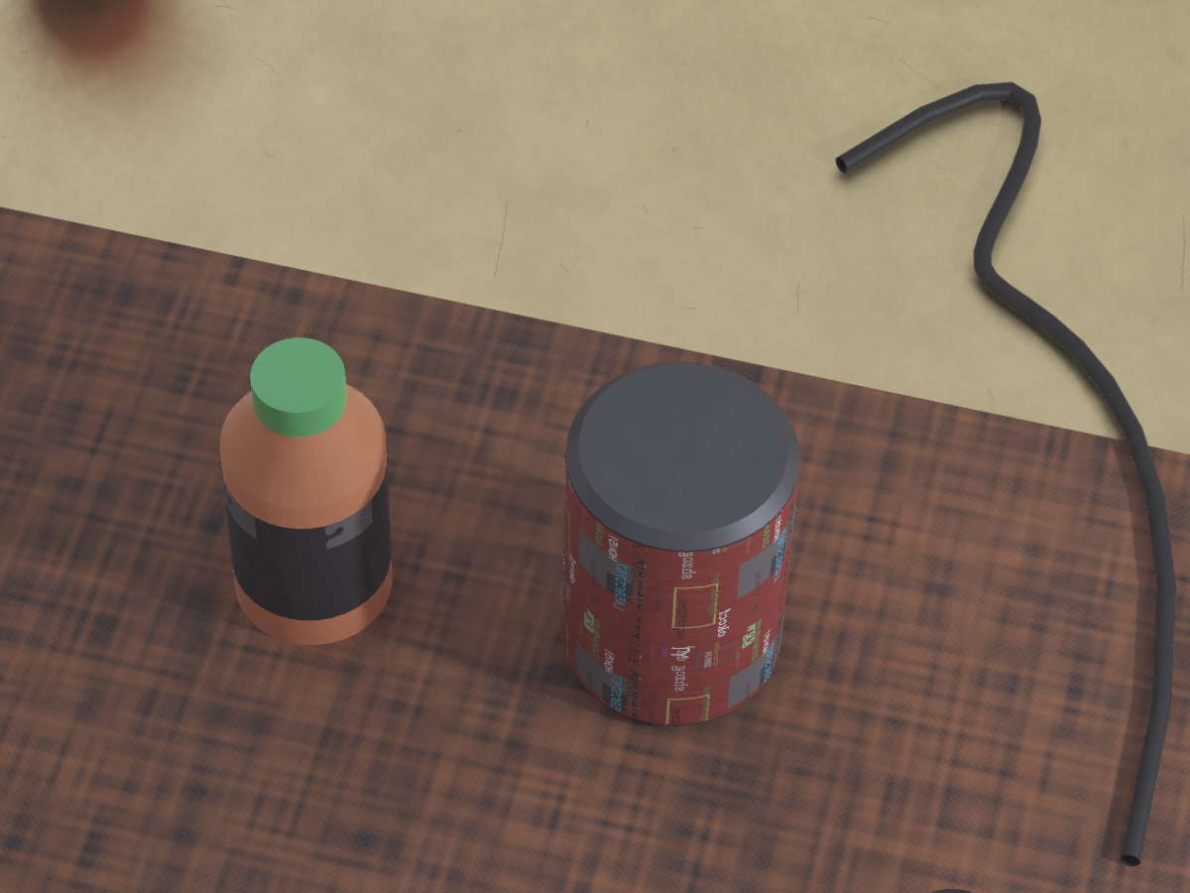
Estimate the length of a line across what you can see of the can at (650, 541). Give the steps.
Physical size ~ 7.3 cm
Edge pixels: (563, 536), (791, 551)
Size in pixels = sqrt((791 - 563)**2 + (551 - 536)**2) = 228 px
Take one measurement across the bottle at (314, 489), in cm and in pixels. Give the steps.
Physical size ~ 5.3 cm
Edge pixels: (225, 496), (388, 485)
Size in pixels = sqrt((388 - 225)**2 + (496 - 485)**2) = 163 px
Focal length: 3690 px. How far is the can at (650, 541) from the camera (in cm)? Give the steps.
Depth = focal length * physical size / size in pixels = 3690 * 7.3 / 228 = 118.1 cm
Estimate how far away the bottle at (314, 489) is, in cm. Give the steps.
Depth = focal length * physical size / size in pixels = 3690 * 5.3 / 163 = 120.0 cm
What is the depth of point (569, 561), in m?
1.193
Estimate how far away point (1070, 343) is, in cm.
132.2
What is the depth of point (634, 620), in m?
1.180
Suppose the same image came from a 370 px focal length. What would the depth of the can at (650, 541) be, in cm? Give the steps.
Depth = focal length * physical size / size in pixels = 370 * 7.3 / 228 = 11.8 cm
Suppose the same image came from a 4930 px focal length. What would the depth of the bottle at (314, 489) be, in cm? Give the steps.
Depth = focal length * physical size / size in pixels = 4930 * 5.3 / 163 = 160.3 cm
